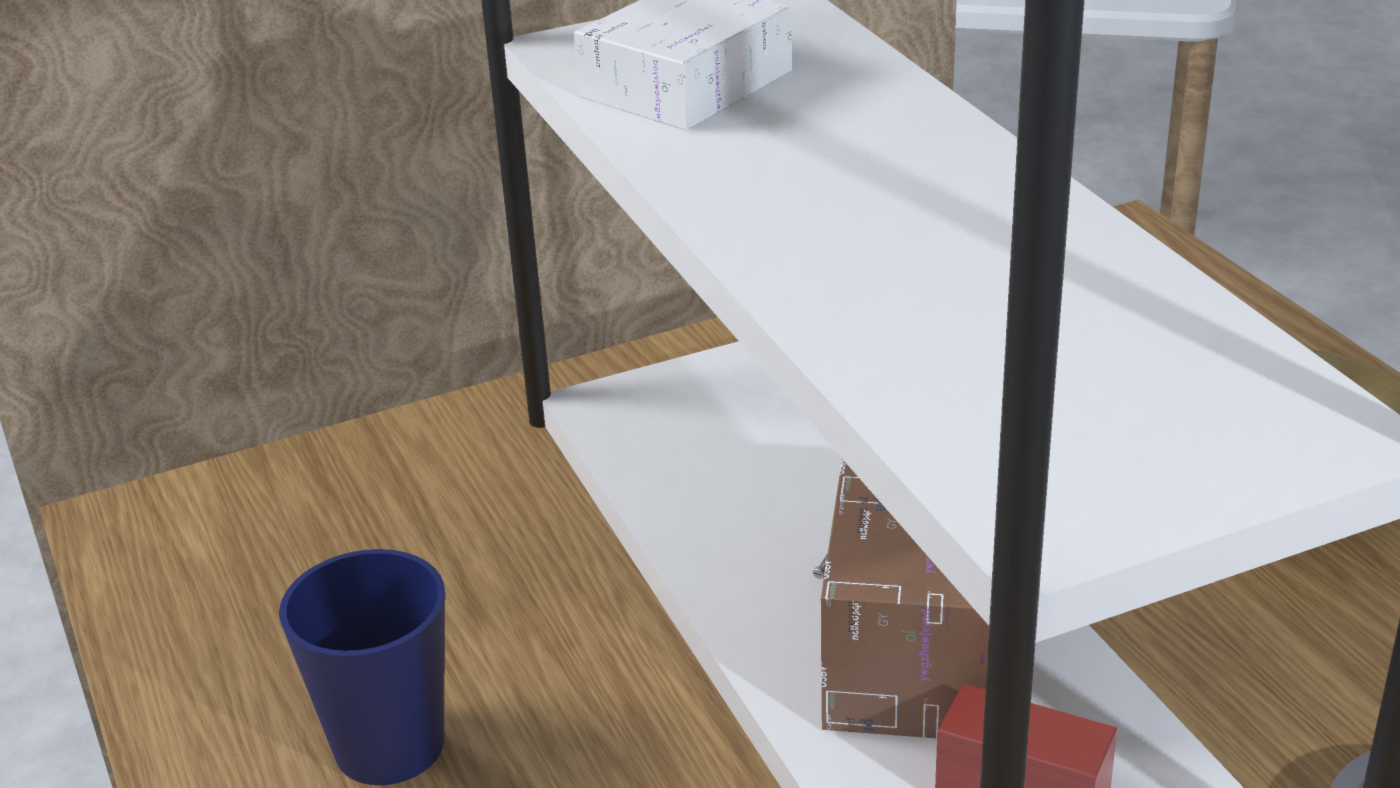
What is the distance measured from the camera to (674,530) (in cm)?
90.7

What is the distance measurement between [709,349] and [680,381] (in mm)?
36

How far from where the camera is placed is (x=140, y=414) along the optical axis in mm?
1255

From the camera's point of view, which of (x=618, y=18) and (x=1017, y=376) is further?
(x=618, y=18)

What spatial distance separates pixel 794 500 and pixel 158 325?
0.520 metres

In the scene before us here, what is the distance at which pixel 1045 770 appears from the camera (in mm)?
713

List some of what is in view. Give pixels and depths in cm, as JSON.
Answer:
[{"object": "cup", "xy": [379, 685], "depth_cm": 75.4}]

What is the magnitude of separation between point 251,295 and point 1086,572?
0.829 meters

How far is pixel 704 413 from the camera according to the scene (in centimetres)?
99.2

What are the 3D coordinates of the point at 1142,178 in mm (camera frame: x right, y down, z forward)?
(628, -306, 2609)

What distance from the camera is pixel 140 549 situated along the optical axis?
0.942 m

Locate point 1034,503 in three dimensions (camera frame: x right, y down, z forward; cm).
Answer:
(9.1, 3.0, 50.2)

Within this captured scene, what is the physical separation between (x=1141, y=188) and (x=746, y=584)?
1.854 meters

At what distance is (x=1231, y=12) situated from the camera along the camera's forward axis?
1.931 meters

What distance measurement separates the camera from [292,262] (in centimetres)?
124.8

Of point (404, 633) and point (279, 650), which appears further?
point (279, 650)

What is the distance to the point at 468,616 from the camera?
886 mm

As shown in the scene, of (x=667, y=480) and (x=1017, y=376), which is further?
(x=667, y=480)
